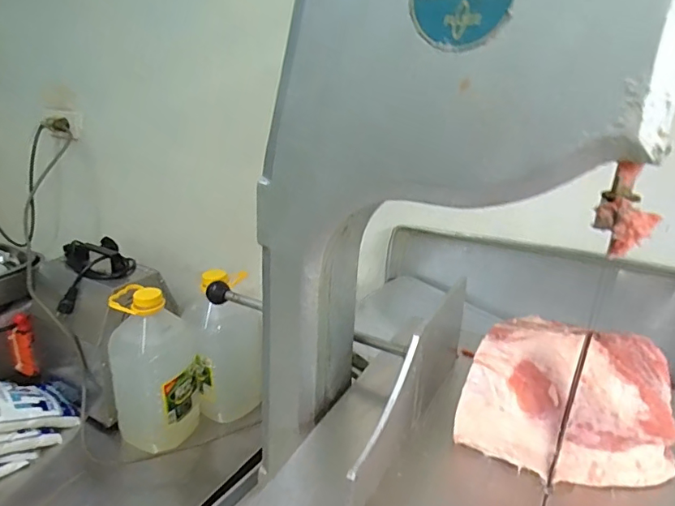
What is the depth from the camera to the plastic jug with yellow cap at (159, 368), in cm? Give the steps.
Edges: (148, 286), (158, 453)
Physical size parallel to the image plane ~ 32.5 cm
Apparent size = sqrt((158 - 148)**2 + (453 - 286)**2) = 167 px
Focal length ~ 490 px
Distance = focal length * physical size / apparent size = 490 * 32.5 / 167 = 95.4 cm
